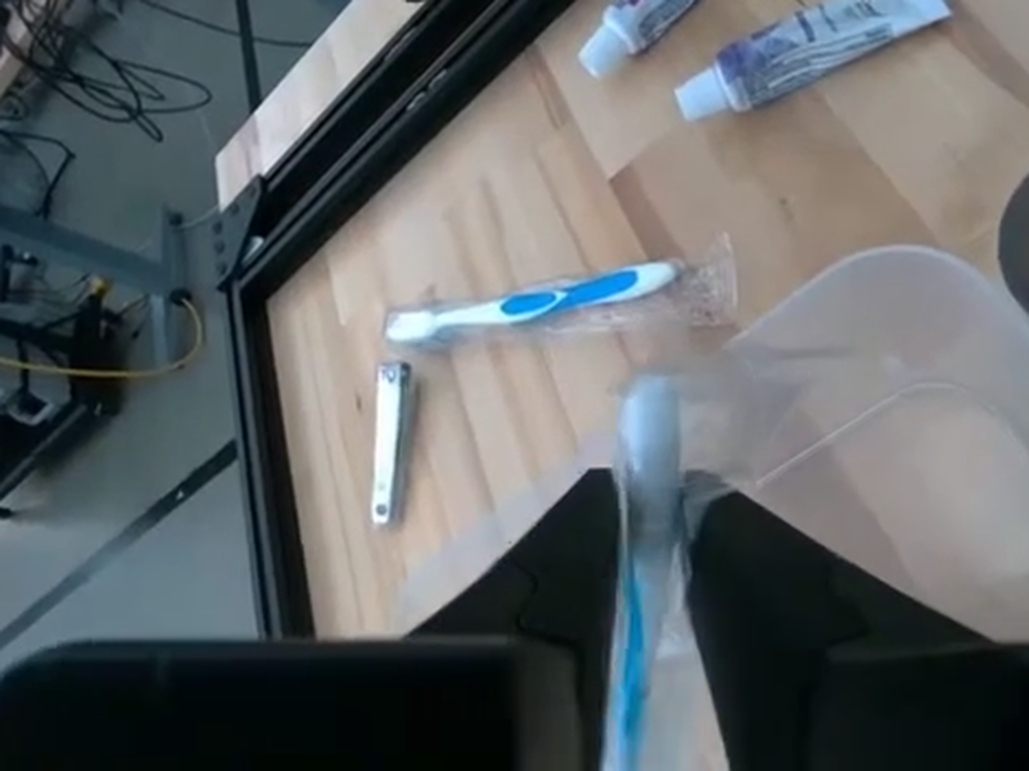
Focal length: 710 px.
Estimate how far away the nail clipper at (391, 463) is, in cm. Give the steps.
Actual span ≈ 8.0 cm
Endpoints: (387, 523), (398, 364)
Apparent span = √((398 - 387)² + (523 - 364)²) = 159 px
Distance from the camera = focal length × actual span / apparent span = 710 × 8.0 / 159 = 35.7 cm
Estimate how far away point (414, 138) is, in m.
0.416
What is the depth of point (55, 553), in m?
2.589
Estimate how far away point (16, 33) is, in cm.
147.0
